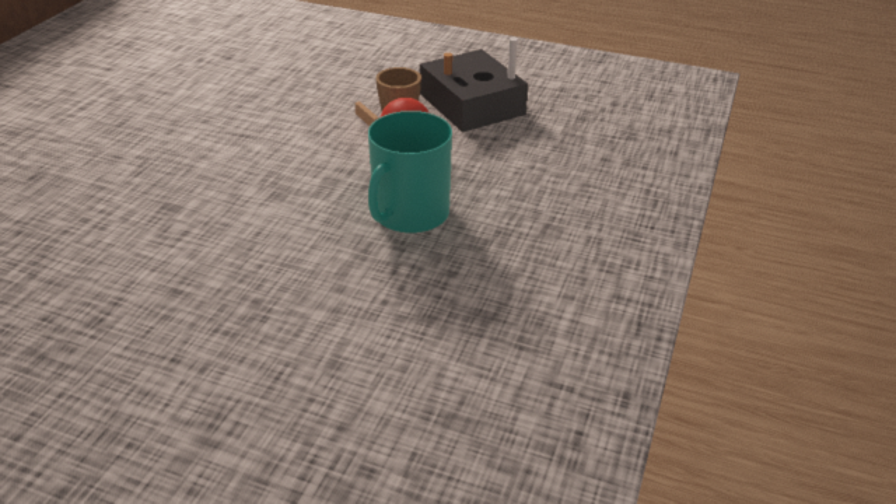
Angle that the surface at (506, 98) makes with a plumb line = 0 deg
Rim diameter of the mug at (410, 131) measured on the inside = 0.087 m
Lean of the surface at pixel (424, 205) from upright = 1 deg
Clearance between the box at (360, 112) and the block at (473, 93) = 0.092 m
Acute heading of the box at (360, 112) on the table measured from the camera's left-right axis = 57 deg
